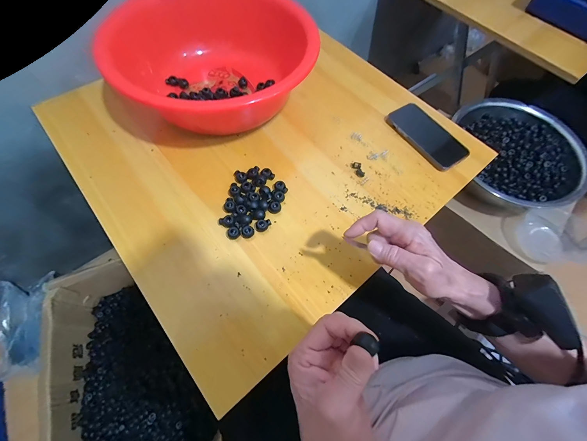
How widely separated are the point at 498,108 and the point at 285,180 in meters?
0.69

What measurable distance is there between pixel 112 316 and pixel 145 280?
49.7cm

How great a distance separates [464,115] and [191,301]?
0.85 meters

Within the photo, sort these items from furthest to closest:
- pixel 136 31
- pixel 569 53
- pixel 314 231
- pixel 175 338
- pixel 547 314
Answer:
pixel 569 53 > pixel 136 31 > pixel 314 231 > pixel 175 338 > pixel 547 314

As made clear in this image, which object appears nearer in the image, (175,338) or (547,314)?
(547,314)

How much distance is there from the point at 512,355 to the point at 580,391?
11.5 centimetres

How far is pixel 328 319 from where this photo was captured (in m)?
0.21

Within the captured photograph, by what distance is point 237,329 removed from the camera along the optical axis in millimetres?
323

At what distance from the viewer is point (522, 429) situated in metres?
0.18

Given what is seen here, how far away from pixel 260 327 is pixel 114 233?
0.802 feet

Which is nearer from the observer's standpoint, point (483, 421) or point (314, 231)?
point (483, 421)

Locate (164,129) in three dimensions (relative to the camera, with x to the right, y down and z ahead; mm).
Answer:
(-223, -157, 450)

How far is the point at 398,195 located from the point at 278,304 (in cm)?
25.5

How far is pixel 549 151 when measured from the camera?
25.73 inches

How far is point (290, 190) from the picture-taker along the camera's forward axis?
0.42 metres

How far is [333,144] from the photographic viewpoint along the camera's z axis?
0.47 metres

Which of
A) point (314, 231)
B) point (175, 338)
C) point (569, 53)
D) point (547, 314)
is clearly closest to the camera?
point (547, 314)

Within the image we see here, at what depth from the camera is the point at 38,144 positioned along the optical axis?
1.643 ft

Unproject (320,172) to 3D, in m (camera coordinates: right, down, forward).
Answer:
(0.045, -0.081, 0.437)

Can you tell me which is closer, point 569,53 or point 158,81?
point 158,81

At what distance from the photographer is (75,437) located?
1.830 feet

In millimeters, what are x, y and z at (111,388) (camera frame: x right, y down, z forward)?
(-421, 388, 603)

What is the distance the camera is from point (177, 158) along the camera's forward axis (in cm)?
42.9
